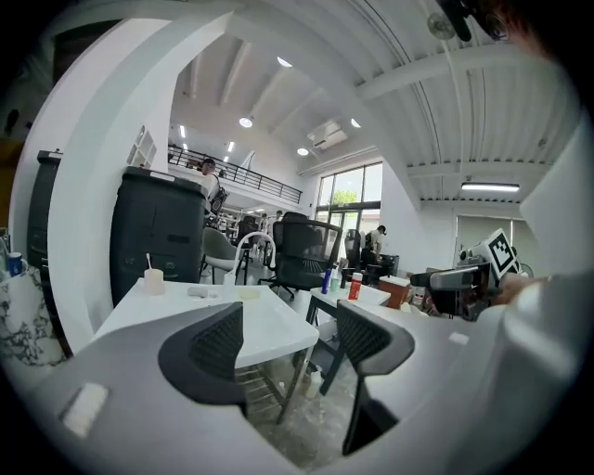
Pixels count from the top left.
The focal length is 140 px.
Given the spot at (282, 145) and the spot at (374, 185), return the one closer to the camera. spot at (374, 185)
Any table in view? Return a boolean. True
